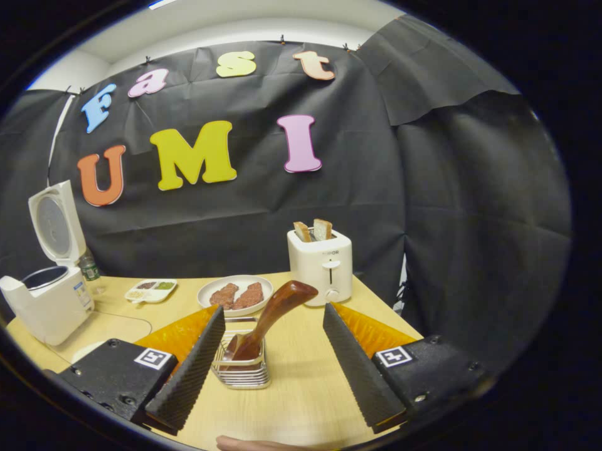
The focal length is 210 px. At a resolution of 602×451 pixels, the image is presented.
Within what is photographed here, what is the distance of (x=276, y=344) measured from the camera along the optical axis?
1.030ft

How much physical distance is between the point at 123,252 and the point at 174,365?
0.95m

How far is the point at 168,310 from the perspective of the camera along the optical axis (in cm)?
39.7

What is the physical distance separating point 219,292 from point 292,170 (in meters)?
0.60

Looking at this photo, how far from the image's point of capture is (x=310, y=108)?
2.532 ft

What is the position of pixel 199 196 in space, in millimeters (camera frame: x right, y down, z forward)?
(-433, -143, 781)

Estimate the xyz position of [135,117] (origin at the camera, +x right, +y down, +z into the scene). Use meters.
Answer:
(-0.725, -0.589, 0.549)

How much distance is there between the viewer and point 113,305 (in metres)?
0.35

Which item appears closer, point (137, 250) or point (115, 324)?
point (115, 324)

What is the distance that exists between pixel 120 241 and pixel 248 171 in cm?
69.9

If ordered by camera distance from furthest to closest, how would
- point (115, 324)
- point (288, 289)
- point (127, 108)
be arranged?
point (127, 108) → point (115, 324) → point (288, 289)

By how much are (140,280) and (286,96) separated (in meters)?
1.09

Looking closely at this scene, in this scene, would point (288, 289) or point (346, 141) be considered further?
point (346, 141)

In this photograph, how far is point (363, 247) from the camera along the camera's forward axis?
2.892ft

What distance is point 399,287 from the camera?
91.8cm

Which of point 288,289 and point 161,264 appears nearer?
point 288,289

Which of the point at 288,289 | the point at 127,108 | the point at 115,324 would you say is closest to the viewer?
the point at 288,289

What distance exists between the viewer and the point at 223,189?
0.81 meters

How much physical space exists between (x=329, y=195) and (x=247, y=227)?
15.12 inches

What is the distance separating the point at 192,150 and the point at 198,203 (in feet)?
0.91

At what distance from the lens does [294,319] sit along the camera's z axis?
399 mm

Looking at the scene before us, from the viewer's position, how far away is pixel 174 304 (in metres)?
0.43

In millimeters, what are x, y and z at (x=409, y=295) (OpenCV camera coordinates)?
(561, 386, 842)
